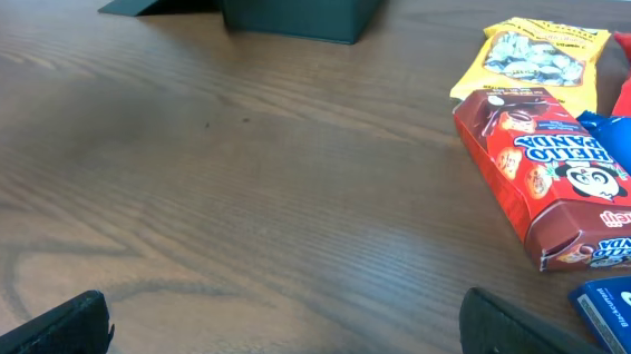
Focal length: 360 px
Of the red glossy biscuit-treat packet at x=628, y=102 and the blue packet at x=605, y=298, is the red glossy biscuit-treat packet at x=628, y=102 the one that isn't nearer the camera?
yes
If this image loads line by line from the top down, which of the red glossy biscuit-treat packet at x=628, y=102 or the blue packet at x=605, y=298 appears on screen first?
the red glossy biscuit-treat packet
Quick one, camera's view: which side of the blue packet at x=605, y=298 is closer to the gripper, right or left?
left
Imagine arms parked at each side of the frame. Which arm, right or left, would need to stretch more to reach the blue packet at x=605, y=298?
left
